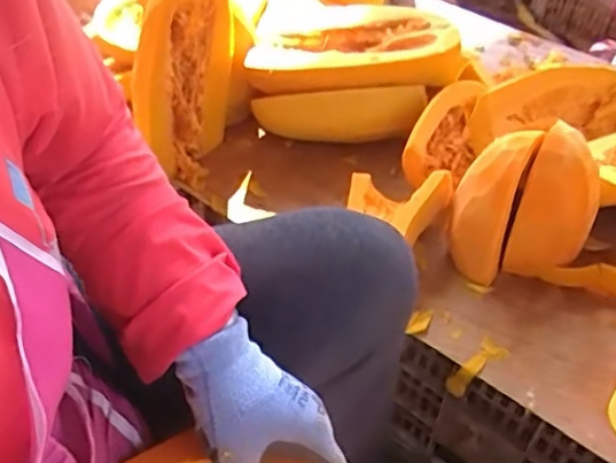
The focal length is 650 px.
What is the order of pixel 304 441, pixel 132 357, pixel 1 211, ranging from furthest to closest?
pixel 132 357
pixel 304 441
pixel 1 211

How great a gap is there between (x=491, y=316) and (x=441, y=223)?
15.2cm

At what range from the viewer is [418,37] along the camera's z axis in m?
0.826

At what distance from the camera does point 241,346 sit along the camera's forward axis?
423 millimetres

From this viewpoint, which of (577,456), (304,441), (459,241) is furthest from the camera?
(459,241)

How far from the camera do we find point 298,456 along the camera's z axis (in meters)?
0.420

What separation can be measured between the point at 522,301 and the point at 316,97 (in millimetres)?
350

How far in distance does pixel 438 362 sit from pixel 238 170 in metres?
0.363

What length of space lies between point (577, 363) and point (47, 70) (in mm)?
554

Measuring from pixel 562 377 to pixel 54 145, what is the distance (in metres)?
0.509

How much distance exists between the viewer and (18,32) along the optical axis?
0.281 metres

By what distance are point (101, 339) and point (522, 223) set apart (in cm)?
43.9

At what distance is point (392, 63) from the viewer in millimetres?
785

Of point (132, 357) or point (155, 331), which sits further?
point (132, 357)

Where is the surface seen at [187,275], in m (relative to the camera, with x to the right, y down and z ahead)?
(-0.078, 0.028, 0.418)

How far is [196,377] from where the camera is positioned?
41.4 cm

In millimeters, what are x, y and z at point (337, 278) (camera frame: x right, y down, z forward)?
(22, 35, 489)

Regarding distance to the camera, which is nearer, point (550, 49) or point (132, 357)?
point (132, 357)

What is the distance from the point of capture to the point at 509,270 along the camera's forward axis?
71.3cm

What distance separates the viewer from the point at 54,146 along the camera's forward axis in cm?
36.1

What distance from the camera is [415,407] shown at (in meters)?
0.789

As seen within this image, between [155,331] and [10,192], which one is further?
[155,331]

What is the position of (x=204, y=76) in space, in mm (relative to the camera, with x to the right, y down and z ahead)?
(-125, -186, 786)
